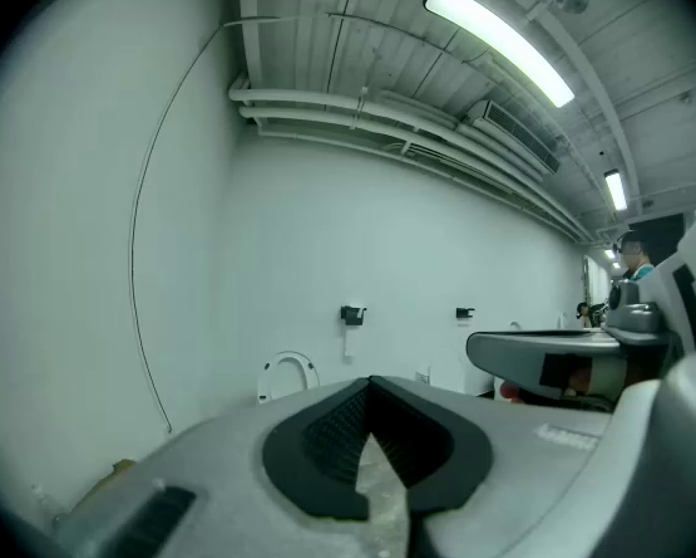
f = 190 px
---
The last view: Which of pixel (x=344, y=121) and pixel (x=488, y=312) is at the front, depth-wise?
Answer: Pixel (x=344, y=121)
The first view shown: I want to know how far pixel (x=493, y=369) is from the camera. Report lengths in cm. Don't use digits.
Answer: Ten centimetres
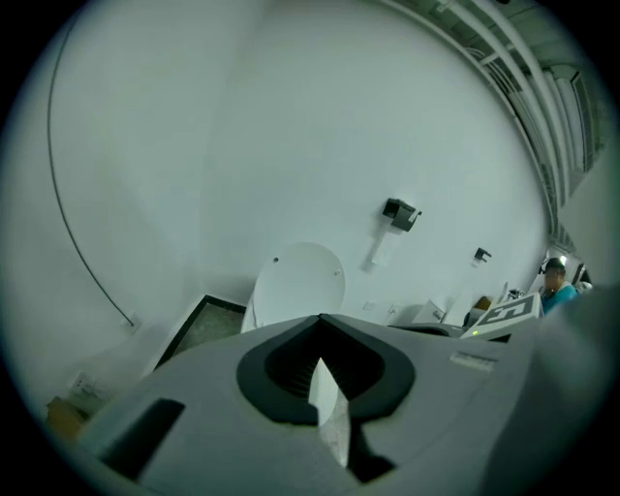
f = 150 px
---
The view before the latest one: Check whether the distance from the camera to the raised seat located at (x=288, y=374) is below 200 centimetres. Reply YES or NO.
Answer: YES
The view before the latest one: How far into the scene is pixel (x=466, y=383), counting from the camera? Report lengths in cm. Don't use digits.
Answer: One hundred fifty-four centimetres
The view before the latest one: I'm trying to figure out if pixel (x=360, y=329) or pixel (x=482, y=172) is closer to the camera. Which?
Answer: Pixel (x=360, y=329)
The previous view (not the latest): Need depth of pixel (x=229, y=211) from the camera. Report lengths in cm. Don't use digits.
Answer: One hundred thirty-one centimetres
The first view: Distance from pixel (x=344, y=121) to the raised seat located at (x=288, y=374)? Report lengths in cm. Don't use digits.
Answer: One hundred eighty-one centimetres
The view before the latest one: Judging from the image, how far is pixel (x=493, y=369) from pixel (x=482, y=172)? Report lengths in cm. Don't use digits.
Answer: Two hundred thirty-eight centimetres
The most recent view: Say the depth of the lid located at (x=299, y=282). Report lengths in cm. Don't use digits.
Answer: Fifty-six centimetres
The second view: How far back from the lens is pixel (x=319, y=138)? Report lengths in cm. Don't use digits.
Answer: Sixty centimetres
